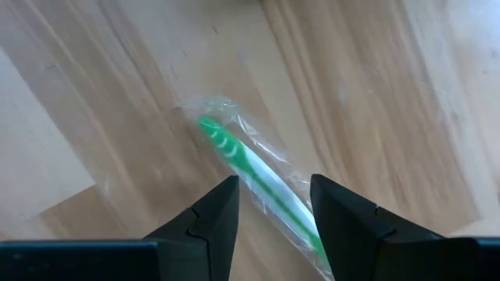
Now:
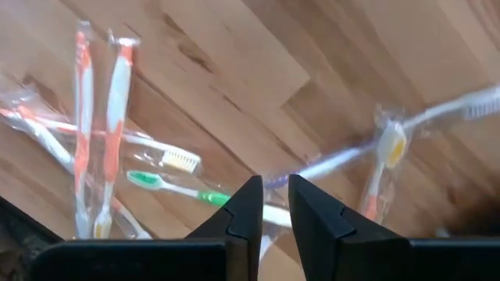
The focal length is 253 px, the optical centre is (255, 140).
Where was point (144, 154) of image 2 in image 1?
out of view
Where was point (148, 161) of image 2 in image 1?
out of view
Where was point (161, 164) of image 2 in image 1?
out of view
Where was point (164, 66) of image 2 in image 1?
out of view
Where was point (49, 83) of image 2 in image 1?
out of view
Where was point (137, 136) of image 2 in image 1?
out of view
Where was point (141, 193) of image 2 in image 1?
out of view
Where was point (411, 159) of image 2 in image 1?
out of view
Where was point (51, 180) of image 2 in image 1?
out of view
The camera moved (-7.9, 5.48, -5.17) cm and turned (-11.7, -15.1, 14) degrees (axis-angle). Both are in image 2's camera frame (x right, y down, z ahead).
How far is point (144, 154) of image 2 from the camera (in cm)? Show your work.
Match in image 1: out of view, so can't triangulate
Estimated depth ≈ 21.5 cm
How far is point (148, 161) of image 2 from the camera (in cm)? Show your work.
Match in image 1: out of view, so can't triangulate
Estimated depth ≈ 21.7 cm
